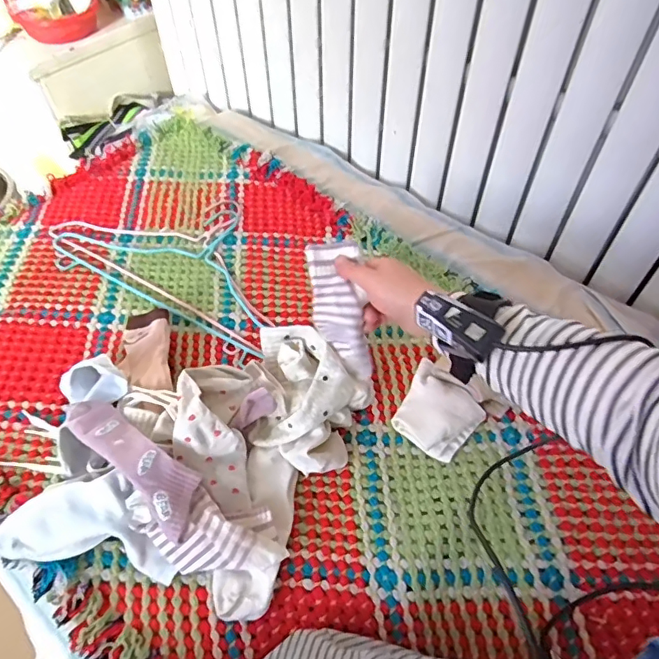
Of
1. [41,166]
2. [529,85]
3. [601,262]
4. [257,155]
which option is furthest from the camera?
[41,166]

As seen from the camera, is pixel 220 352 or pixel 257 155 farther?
pixel 257 155

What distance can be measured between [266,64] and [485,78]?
45.0 centimetres

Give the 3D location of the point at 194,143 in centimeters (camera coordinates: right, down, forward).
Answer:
(-24.1, -33.3, 90.5)

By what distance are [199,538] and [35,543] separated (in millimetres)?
156

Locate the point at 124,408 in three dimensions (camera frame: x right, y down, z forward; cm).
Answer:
(-22.5, 8.7, 55.8)

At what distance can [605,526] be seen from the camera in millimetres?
528

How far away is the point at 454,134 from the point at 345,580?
63.9 cm

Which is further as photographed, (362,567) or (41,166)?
(41,166)

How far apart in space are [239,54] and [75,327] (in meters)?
0.63

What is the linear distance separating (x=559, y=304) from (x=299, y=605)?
1.647ft

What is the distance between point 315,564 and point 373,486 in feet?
0.33

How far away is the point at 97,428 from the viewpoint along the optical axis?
522 millimetres

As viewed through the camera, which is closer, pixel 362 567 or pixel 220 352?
pixel 362 567

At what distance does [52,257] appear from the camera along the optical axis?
75.6cm

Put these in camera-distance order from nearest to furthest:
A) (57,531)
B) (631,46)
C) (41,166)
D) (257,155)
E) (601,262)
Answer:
(57,531), (631,46), (601,262), (257,155), (41,166)

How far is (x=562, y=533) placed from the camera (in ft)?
1.73

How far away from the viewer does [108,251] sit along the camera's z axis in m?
0.76

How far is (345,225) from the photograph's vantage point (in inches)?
30.63

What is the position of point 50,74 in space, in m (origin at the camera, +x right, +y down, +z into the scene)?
(-0.560, -0.511, 1.018)

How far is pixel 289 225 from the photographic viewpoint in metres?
0.79

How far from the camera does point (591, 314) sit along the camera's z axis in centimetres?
68.5

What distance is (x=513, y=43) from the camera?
2.090ft
